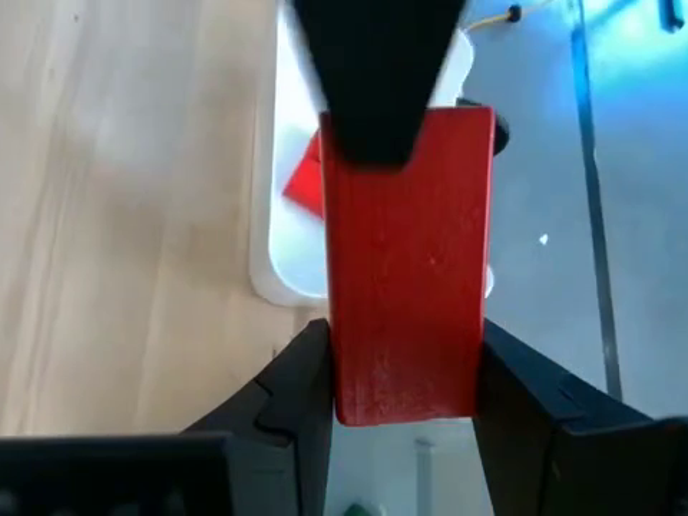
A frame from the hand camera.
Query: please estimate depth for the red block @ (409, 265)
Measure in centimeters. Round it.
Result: Around 8 cm.
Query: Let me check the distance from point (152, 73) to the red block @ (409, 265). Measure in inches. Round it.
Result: They're about 12 in apart.
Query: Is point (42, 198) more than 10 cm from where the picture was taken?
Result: Yes
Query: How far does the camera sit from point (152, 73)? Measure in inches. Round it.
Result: Roughly 12 in from the viewpoint.
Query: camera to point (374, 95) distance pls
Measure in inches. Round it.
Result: 3 in.
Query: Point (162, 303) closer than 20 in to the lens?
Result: Yes
